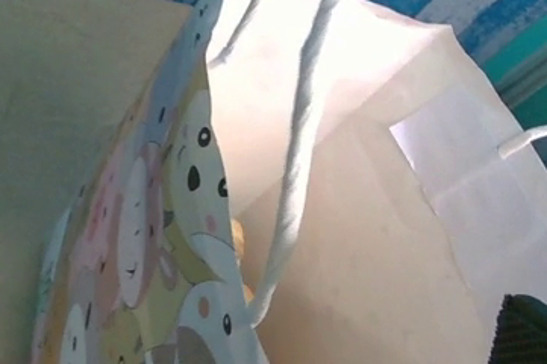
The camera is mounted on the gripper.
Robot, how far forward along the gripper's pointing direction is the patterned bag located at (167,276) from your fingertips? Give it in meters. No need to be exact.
Approx. 0.06 meters
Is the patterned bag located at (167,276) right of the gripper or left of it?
Left
